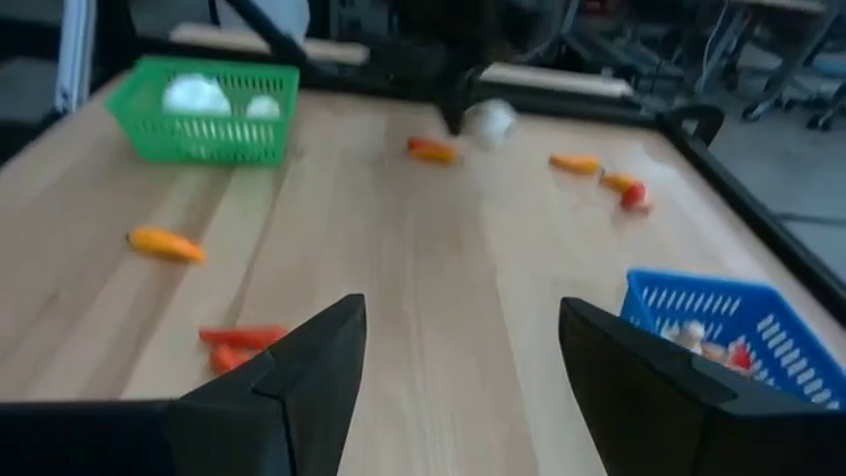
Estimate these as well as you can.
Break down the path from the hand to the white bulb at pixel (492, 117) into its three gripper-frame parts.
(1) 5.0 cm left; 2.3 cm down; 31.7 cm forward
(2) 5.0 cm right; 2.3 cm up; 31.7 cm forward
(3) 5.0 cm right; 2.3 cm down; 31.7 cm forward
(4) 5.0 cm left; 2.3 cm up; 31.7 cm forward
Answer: (2) 5.0 cm right; 2.3 cm up; 31.7 cm forward
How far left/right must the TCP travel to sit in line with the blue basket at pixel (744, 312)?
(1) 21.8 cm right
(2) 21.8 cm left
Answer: (1) 21.8 cm right
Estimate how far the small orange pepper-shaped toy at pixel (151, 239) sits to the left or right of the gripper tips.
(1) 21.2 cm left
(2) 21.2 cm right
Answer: (1) 21.2 cm left
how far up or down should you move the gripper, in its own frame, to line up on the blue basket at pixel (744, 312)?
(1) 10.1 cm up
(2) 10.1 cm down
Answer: (2) 10.1 cm down
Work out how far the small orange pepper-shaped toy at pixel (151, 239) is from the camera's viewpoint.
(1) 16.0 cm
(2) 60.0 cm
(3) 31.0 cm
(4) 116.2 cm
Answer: (3) 31.0 cm
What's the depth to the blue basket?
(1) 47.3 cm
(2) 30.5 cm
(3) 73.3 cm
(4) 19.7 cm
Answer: (2) 30.5 cm
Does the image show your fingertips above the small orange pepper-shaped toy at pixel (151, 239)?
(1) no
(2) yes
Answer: (1) no
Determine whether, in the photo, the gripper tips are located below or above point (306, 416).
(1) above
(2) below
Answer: (1) above
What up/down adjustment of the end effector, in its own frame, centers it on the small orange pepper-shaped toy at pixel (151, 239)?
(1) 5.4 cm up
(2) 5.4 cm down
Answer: (2) 5.4 cm down
